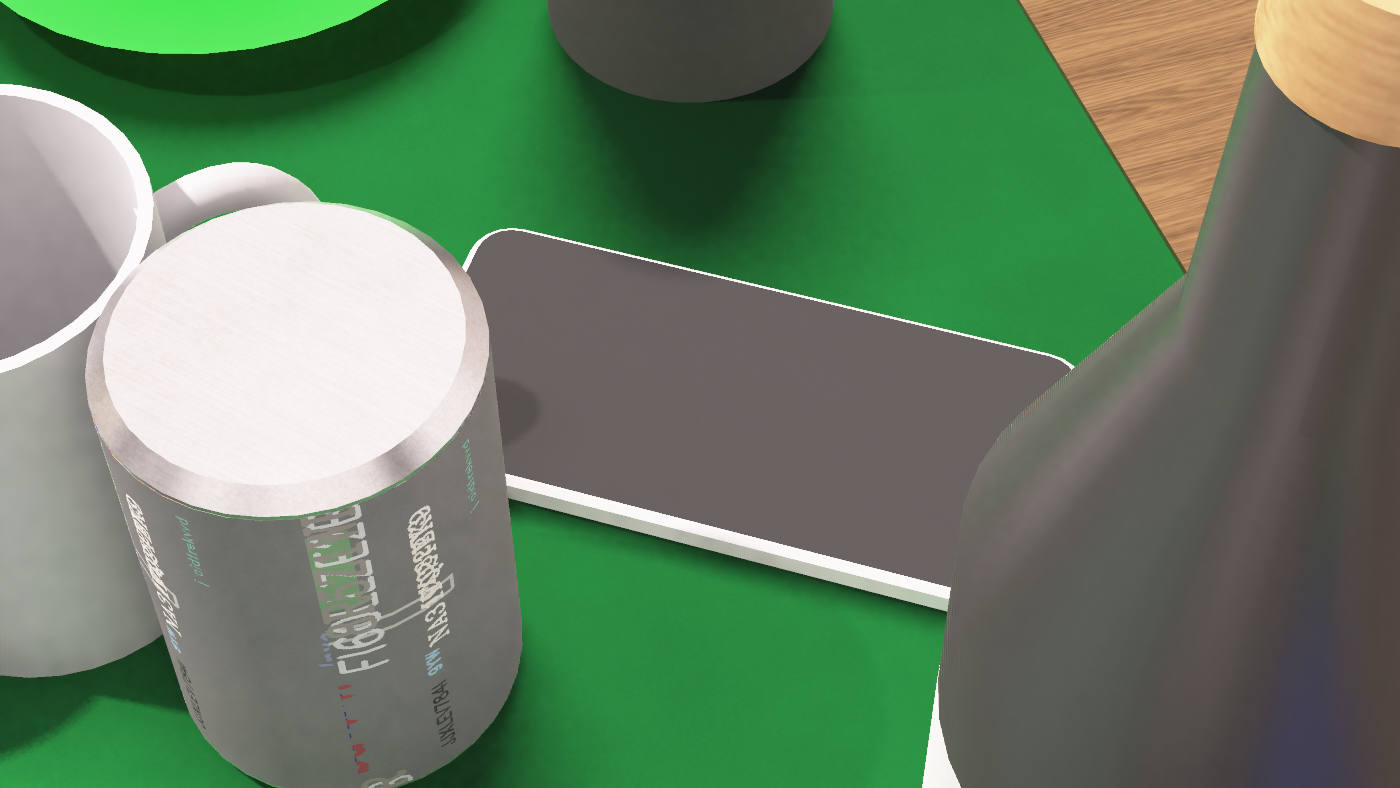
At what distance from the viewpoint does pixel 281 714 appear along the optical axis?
0.494 meters

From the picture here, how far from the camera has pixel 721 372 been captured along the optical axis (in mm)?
582

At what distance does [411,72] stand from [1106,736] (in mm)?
383

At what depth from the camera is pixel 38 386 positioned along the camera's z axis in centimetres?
47.0

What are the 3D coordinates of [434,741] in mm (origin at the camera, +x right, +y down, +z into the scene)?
(-54, 71, 514)

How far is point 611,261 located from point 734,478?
0.070m

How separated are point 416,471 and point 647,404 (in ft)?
0.449

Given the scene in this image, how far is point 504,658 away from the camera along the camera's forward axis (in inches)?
20.54

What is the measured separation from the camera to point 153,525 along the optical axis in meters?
0.455

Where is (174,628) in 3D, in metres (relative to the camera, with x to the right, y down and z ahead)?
(-0.103, 0.046, 0.490)

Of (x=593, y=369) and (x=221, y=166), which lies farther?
(x=593, y=369)

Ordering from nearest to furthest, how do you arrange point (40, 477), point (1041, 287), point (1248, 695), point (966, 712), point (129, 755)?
point (1248, 695) → point (966, 712) → point (40, 477) → point (129, 755) → point (1041, 287)

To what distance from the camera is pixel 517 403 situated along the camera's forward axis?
576mm

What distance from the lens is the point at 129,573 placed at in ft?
1.725

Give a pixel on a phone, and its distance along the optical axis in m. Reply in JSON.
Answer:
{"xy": [742, 412], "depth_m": 0.574}

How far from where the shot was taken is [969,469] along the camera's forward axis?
564 millimetres

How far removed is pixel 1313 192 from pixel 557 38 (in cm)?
42.0

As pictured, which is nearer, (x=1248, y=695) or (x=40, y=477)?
(x=1248, y=695)
